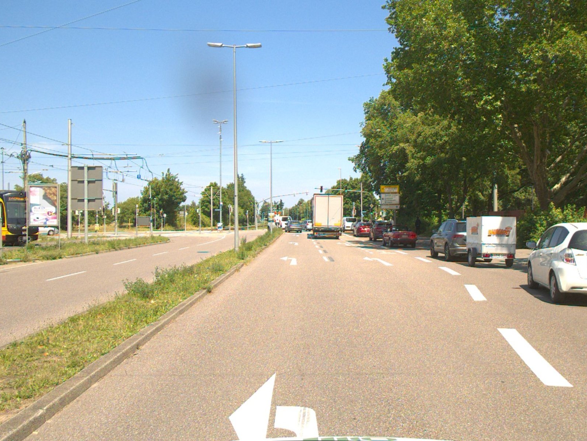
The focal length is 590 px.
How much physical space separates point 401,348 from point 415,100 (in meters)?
26.9

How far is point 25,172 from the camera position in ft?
194

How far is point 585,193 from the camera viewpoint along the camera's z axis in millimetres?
39002

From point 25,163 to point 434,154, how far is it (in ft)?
129

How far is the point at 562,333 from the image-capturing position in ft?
26.4

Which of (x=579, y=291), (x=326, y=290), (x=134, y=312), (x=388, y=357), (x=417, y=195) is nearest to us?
(x=388, y=357)

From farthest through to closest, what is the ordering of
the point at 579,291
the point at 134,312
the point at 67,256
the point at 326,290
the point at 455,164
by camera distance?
the point at 455,164 → the point at 67,256 → the point at 326,290 → the point at 579,291 → the point at 134,312

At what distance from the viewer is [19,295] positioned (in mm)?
13354

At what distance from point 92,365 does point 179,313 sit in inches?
138

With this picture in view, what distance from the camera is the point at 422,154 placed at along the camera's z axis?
163ft

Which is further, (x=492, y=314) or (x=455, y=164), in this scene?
(x=455, y=164)

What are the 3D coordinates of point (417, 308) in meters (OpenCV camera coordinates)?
(2.16, 1.46, 10.27)

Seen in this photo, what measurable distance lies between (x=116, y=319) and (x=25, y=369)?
2845 mm

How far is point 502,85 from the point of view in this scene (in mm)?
30080

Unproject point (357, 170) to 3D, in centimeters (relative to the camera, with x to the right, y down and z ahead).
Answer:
(742, -555, 6893)

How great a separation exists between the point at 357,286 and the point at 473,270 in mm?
6333

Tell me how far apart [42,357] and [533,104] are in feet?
94.8

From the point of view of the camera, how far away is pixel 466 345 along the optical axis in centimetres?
731

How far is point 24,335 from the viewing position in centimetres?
809

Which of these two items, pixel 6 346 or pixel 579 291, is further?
pixel 579 291

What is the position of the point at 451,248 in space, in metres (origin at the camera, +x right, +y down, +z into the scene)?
(6.21, 1.04, 23.08)

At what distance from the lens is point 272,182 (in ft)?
188

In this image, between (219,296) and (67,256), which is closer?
(219,296)
